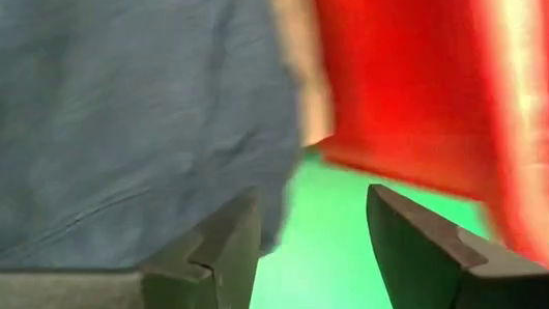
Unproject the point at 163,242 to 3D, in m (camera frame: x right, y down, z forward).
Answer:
(-0.052, 0.041, 0.157)

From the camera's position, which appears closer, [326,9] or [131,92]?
[131,92]

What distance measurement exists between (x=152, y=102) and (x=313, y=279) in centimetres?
24.4

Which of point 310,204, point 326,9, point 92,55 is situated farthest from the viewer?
point 310,204

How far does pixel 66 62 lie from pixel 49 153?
0.038m

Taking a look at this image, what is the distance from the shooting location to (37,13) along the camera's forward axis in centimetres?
13.0

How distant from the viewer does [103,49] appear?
0.450ft

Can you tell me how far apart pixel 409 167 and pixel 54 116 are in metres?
0.174

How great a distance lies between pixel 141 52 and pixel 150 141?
0.128 feet

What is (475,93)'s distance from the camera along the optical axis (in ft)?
0.367

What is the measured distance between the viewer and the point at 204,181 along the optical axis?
16.5cm

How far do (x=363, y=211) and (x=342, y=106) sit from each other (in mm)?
156

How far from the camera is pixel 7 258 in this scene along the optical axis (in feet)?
0.444

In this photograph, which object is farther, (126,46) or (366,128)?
(366,128)

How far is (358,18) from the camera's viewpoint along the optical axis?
176mm

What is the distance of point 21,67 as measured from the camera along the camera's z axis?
132mm

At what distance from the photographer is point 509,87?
0.101 meters

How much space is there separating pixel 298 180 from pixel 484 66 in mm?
217

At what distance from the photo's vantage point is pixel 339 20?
0.195m

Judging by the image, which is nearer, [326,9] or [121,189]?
[121,189]

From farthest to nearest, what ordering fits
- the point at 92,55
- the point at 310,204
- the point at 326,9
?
the point at 310,204 > the point at 326,9 > the point at 92,55

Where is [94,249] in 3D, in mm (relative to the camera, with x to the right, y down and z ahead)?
(-78, 41, 146)

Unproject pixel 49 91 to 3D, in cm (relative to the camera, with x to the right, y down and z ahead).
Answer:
(-9.1, -2.5, 13.6)
